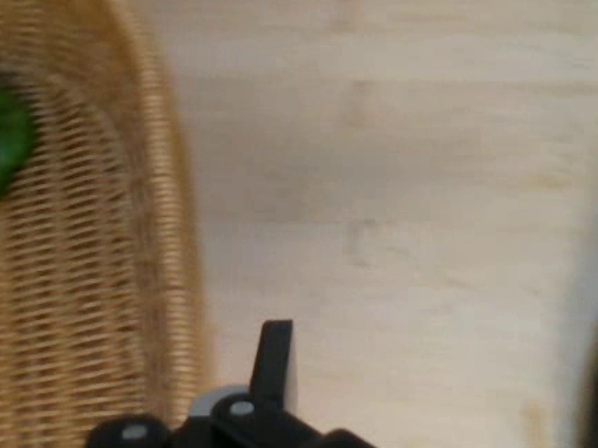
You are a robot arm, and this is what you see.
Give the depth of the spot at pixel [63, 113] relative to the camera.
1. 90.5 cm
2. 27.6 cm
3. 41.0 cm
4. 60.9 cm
3

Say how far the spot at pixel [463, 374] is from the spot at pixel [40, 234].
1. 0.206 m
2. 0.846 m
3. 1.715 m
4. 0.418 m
1

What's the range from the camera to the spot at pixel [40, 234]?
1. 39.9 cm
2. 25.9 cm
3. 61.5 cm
1

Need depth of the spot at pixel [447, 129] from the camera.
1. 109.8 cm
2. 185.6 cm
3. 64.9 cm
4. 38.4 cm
4

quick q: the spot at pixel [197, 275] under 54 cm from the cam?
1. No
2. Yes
2

